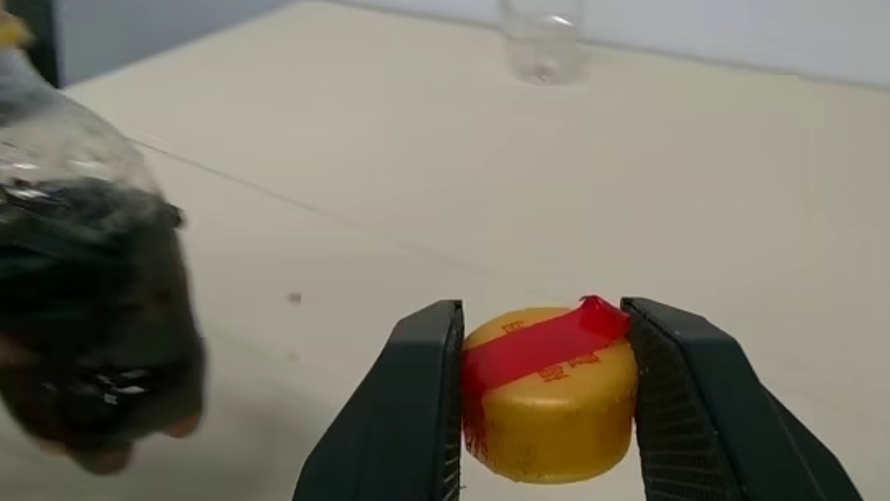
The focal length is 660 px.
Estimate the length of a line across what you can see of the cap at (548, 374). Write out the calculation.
Real span ≈ 2.5 cm
Edge pixels: (546, 307), (553, 483)
Apparent span = √((553 - 546)² + (483 - 307)²) = 176 px
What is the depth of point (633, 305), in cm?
9.5
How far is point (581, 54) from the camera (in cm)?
66.7
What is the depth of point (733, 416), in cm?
6.7
